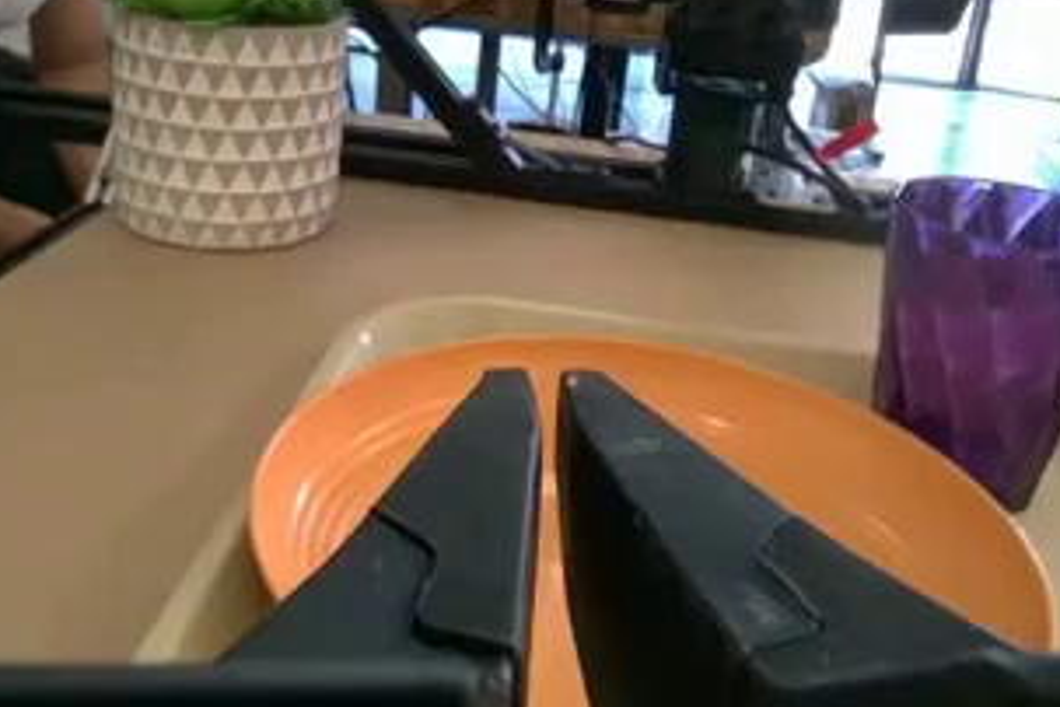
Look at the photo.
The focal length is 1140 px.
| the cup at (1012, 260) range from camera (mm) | 410 |
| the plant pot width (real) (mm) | 130 |
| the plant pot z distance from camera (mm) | 621 |
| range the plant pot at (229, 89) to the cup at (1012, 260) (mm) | 400 |
